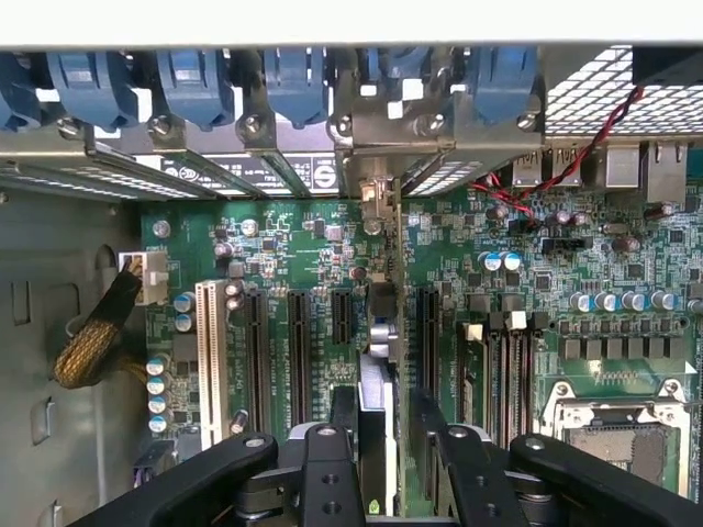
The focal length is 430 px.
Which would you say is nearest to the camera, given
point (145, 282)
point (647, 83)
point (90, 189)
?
point (647, 83)

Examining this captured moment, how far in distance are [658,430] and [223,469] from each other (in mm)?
222

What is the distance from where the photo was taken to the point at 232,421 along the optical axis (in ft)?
0.68

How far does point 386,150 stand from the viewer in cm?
10.1

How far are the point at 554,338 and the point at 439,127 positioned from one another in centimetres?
15.4

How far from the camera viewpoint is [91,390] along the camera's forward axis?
0.575ft

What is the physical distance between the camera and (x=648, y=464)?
8.43 inches

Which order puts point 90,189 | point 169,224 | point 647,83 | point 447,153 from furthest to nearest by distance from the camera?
point 169,224 → point 90,189 → point 447,153 → point 647,83

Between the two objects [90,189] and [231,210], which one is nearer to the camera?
[90,189]

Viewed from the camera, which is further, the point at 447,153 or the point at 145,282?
the point at 145,282

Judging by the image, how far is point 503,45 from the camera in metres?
0.06

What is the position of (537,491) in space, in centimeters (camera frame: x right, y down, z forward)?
(4.1, 4.9, 9.4)

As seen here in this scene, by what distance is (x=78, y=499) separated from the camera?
0.543ft

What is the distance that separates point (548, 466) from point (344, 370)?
12.7 centimetres

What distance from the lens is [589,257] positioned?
20.9cm

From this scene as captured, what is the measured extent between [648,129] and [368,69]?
0.13 m

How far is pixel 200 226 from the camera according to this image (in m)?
0.20

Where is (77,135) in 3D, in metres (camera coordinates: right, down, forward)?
(-0.060, -0.029, 0.095)

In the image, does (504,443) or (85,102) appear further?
(504,443)

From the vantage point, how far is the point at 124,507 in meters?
0.07

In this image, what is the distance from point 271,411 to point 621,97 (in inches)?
7.36

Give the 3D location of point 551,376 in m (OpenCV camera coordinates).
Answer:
(0.099, 0.053, 0.212)

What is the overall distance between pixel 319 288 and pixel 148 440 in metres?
0.11
